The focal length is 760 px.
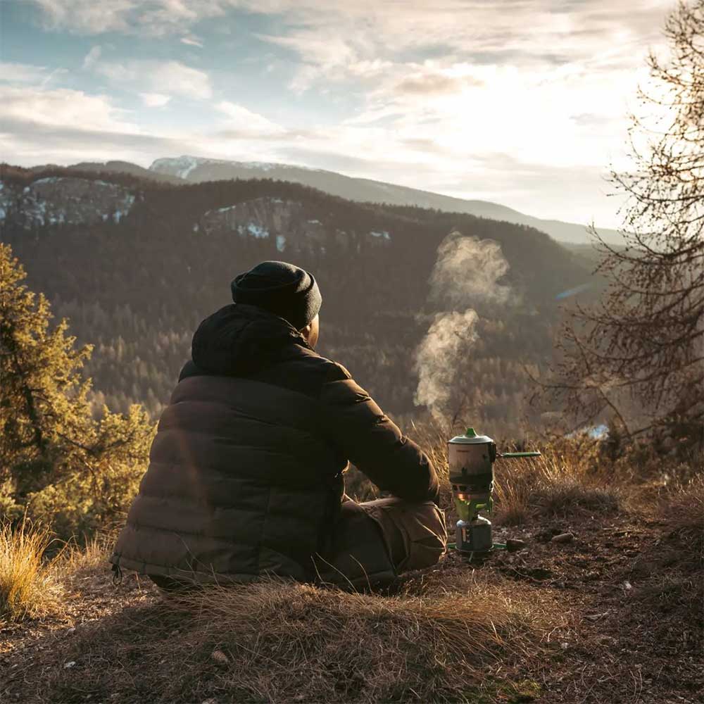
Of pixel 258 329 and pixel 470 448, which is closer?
pixel 258 329

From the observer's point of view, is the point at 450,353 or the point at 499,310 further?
the point at 499,310

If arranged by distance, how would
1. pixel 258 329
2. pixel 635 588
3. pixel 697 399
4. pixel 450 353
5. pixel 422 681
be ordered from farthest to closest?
pixel 450 353 → pixel 697 399 → pixel 635 588 → pixel 258 329 → pixel 422 681

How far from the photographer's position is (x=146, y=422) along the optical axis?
44.4 ft

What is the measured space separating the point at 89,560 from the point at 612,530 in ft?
10.8

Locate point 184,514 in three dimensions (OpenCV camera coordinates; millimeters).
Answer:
(-655, 638, 2988)

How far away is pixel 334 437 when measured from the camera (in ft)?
9.96

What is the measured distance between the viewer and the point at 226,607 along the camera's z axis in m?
2.85

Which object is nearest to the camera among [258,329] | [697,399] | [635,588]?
[258,329]

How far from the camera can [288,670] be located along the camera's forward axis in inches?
101

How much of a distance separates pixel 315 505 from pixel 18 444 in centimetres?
955

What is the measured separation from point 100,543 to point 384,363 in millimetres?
61394

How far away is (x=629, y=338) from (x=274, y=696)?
7.42 metres

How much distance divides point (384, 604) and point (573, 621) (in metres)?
0.87

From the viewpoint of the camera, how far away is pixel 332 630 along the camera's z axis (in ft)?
8.99

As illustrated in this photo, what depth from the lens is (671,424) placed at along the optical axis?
9.51 meters

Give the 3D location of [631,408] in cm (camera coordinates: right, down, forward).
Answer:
(465, 94, 1271)

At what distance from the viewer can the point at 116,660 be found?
2.82 metres

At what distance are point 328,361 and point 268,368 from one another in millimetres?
240

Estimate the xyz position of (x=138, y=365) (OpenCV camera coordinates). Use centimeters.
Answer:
(-1839, 112, 6569)

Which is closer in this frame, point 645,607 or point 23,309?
point 645,607

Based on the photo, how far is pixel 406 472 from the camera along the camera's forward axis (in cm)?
321

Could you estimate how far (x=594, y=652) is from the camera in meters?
2.91
